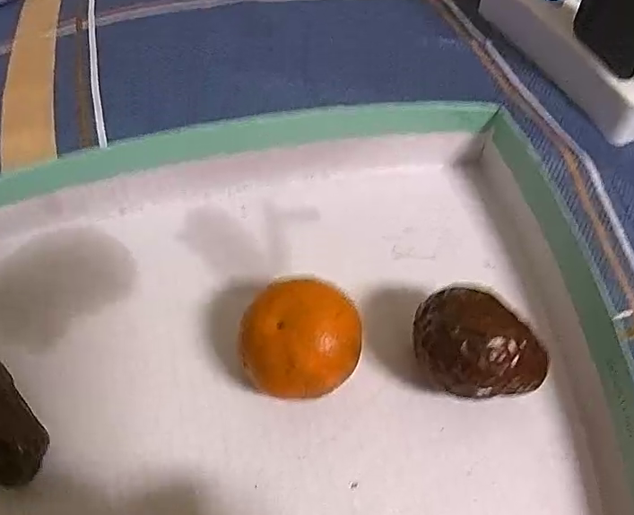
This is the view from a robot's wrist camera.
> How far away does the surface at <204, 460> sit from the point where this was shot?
0.151 meters or so.
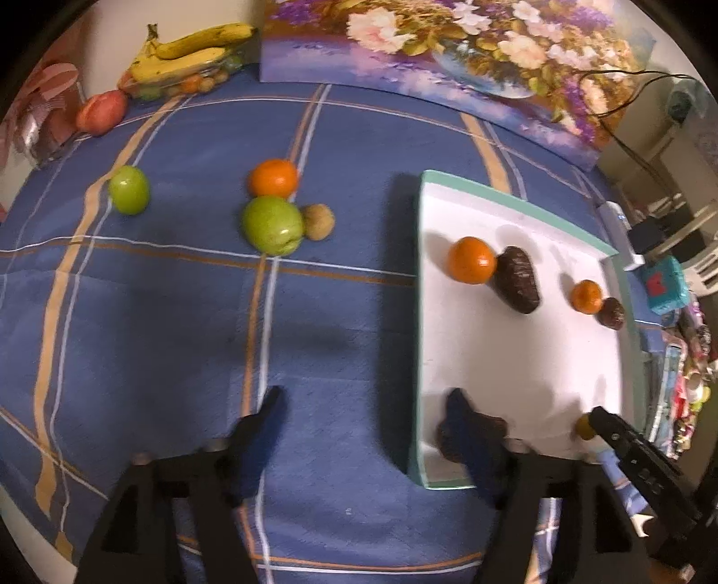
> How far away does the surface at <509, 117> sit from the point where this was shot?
0.297 meters or so.
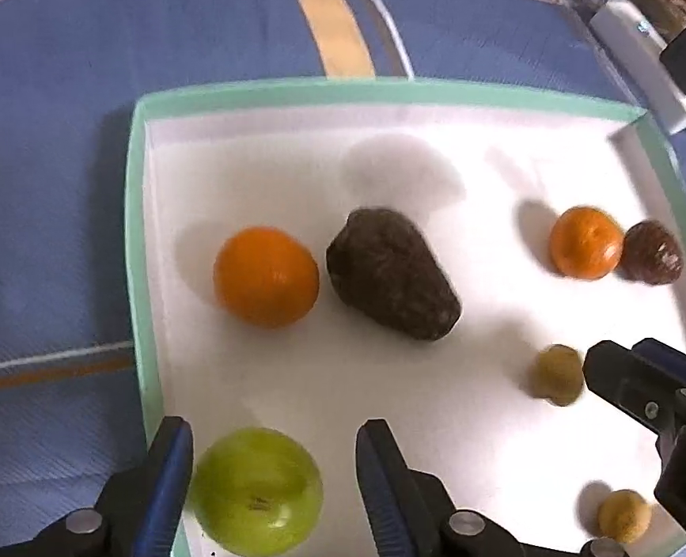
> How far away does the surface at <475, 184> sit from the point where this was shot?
0.224 meters or so.
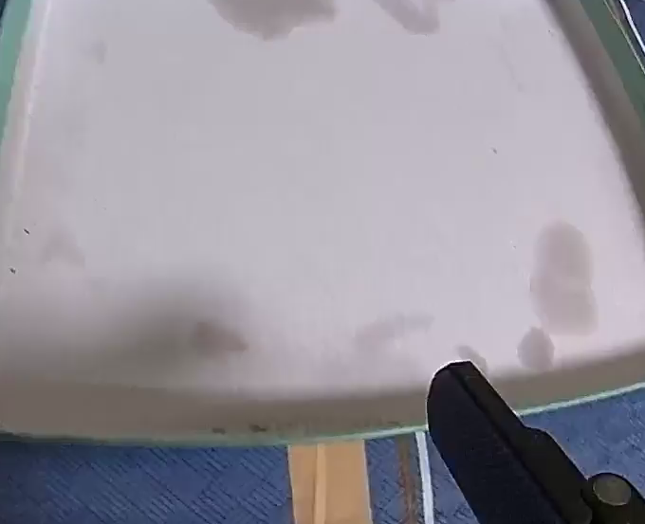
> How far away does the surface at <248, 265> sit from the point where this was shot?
0.203 meters or so.
